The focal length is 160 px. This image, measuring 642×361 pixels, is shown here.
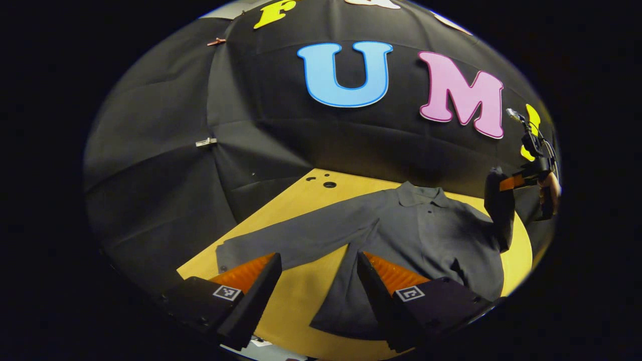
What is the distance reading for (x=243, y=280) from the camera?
3.52 inches

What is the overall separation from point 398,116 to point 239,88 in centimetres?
71.6

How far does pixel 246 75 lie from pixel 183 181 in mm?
621

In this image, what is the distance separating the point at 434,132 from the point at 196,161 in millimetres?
963

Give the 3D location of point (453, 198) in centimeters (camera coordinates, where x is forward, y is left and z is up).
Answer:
(50.3, -55.7, -7.0)

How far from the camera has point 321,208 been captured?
19.33 inches

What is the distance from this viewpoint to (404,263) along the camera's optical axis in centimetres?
28.8

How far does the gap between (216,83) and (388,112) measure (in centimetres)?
78.5

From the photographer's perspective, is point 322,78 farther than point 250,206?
No

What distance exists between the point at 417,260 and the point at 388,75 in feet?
1.980

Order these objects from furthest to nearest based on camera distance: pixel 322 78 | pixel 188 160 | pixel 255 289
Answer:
pixel 188 160 → pixel 322 78 → pixel 255 289

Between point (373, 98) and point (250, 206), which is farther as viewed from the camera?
point (250, 206)

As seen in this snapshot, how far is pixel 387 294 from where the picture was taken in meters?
0.074

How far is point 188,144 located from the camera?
1.673 feet

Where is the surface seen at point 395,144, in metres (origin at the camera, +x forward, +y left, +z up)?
(0.527, -0.274, 0.164)

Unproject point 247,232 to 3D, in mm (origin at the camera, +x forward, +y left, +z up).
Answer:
(390, 202, -152)

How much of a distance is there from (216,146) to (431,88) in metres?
0.912

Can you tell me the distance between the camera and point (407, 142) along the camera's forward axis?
0.500 meters

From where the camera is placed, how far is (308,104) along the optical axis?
545 millimetres

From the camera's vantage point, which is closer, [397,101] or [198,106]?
[397,101]

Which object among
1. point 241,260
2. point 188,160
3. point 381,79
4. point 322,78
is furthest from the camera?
point 188,160

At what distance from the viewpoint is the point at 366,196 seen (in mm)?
546

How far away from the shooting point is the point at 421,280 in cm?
8.0
